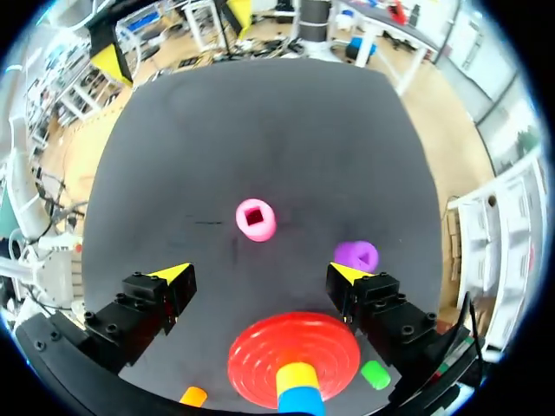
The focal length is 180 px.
Along the optical axis, what's the offset from point <353, 295> to the pink cylinder near <256, 219>? Reply in plain English.

The pink cylinder near <256, 219> is farther from the camera than point <353, 295> by 11.0 centimetres.

quick q: the purple cylinder near <356, 255> under 30 centimetres from the cam? Reply YES or NO.

YES

Range to point <365, 297>? Reply in plain English.

The image puts point <365, 297> at a depth of 6.3 centimetres.

Where along the depth axis is point <401, 82>, counting from the camera? Reply in plain English.

Looking through the camera, point <401, 82> is about 114.1 centimetres away.

Range to point <176, 191>? Reply in plain English.

Relative to the camera, point <176, 191> sits at a depth of 24.2 centimetres.

